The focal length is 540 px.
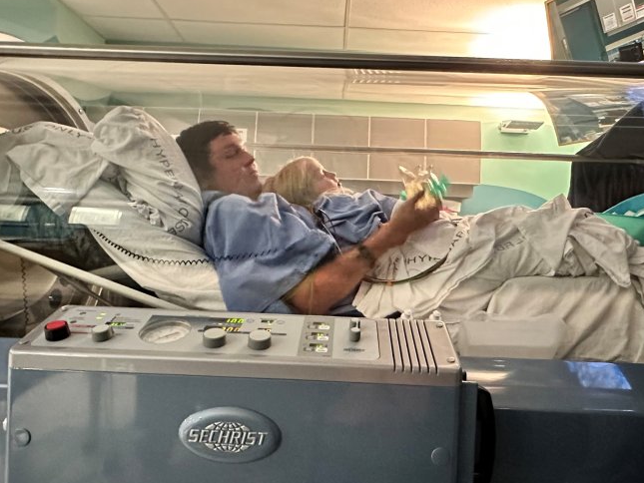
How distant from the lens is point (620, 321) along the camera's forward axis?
3.25 feet

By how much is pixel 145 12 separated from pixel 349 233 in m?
3.90

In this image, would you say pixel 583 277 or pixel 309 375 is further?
pixel 583 277

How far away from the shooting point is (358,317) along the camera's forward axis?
3.18 ft

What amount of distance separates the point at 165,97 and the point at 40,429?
2.34 feet

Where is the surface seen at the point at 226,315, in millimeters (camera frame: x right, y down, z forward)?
(-159, 125, 913)

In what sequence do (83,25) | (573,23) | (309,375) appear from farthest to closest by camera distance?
1. (83,25)
2. (573,23)
3. (309,375)

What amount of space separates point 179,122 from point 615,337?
963 mm

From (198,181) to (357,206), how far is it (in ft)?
1.09

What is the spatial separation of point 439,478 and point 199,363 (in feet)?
1.22

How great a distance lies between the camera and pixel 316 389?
2.49 feet

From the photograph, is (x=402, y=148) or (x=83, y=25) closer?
(x=402, y=148)

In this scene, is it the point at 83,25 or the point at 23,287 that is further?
the point at 83,25

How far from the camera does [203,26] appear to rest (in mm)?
4448

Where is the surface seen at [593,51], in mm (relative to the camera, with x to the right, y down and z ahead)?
(1664, -1161, 3293)

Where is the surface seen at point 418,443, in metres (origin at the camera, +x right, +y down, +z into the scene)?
(0.14, 0.28, 0.75)

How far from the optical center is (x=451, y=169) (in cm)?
123

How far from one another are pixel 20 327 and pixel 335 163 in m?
0.71

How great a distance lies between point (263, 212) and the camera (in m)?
1.07

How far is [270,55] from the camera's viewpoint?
1.07 m

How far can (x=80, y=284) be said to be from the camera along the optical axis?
106 centimetres

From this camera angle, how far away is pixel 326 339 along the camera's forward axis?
825 millimetres

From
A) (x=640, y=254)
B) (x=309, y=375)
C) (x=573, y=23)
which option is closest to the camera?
(x=309, y=375)
